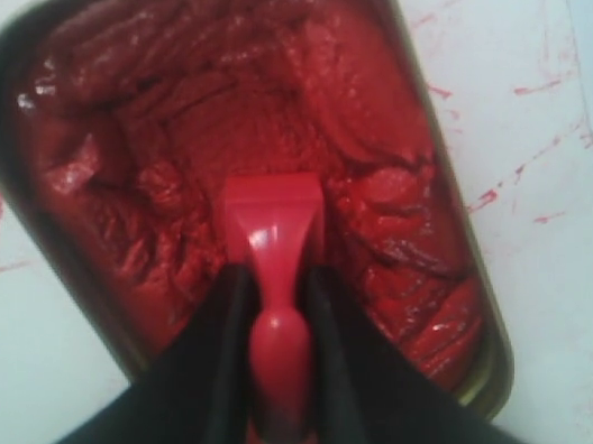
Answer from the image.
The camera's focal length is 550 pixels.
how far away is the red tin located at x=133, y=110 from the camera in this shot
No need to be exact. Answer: The camera is 116 millimeters from the red tin located at x=133, y=110.
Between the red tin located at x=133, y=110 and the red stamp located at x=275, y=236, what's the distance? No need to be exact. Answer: Straight line: 42 millimeters.
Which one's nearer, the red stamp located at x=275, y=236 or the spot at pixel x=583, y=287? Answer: Closer: the red stamp located at x=275, y=236
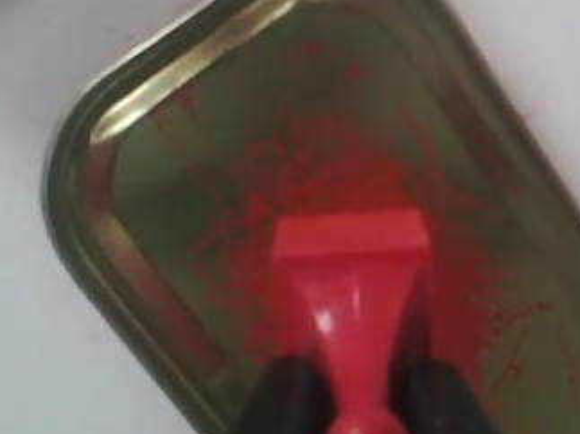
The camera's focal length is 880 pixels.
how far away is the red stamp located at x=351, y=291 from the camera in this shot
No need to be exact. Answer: The camera is 110 millimeters from the red stamp located at x=351, y=291.
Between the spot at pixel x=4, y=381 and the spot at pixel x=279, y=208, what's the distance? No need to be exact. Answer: Straight line: 68 millimeters.
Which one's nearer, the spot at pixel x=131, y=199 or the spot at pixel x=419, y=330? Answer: Closer: the spot at pixel x=419, y=330
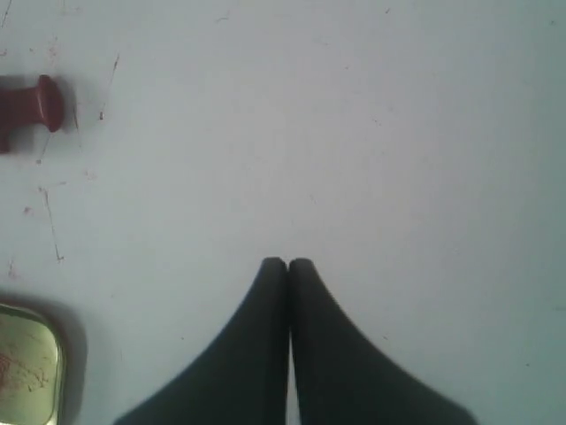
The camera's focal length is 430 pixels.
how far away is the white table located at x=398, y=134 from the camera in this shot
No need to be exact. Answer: The camera is 214 millimeters from the white table located at x=398, y=134.
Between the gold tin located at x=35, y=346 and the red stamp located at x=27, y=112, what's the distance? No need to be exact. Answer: Straight line: 128 millimeters.
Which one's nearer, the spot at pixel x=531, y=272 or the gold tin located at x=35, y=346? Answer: Closer: the spot at pixel x=531, y=272
